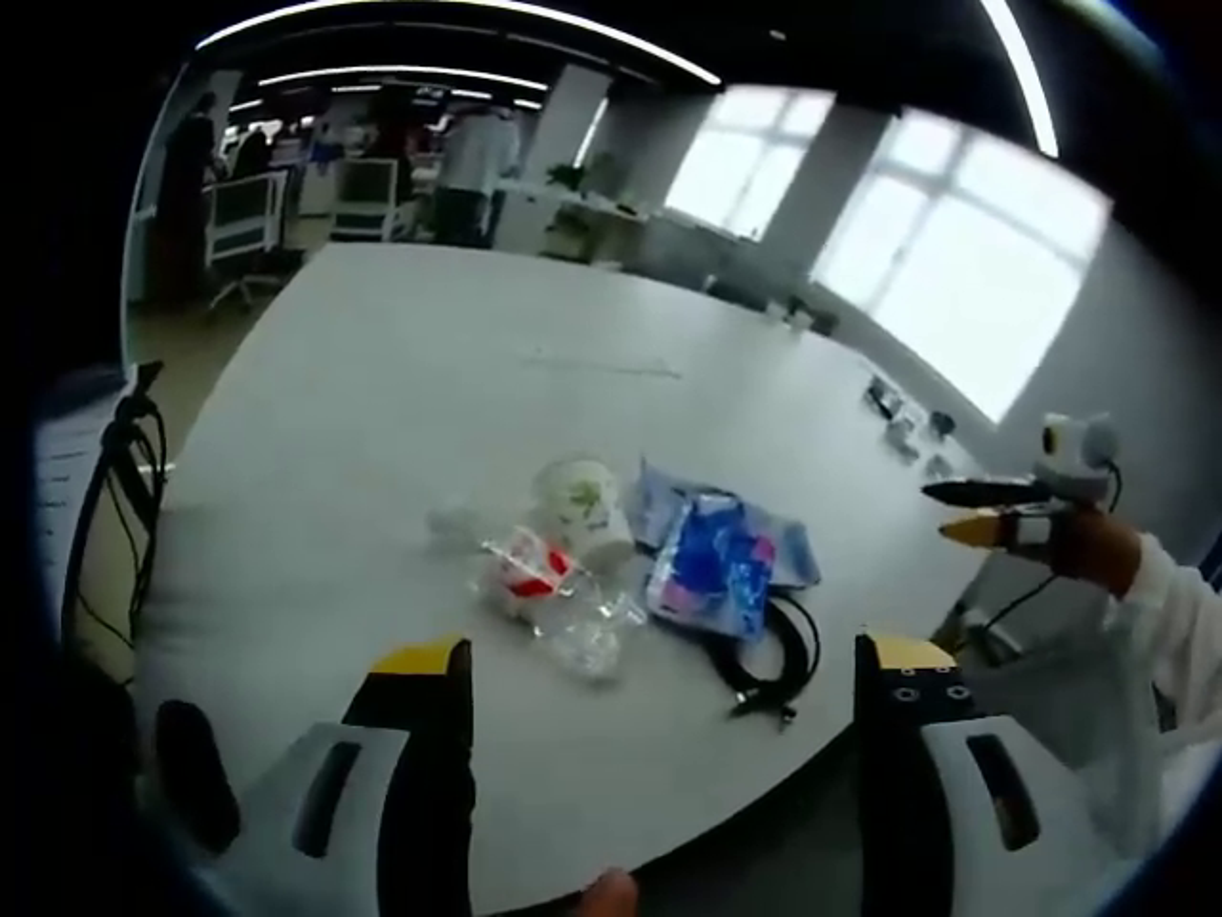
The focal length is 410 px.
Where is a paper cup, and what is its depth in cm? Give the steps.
Location: (583, 516)
Endpoints: (567, 458), (597, 571)
Span in pixels = √((597 - 567)² + (571 - 458)²) = 117 px
Physical span ≈ 9.4 cm
Distance = focal length · physical span / span in pixels = 410 · 9.4 / 117 = 32.9 cm
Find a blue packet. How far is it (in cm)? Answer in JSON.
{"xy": [711, 574], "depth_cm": 32.7}
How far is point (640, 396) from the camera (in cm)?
59.2
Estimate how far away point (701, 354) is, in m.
0.83
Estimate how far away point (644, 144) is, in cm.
396.6
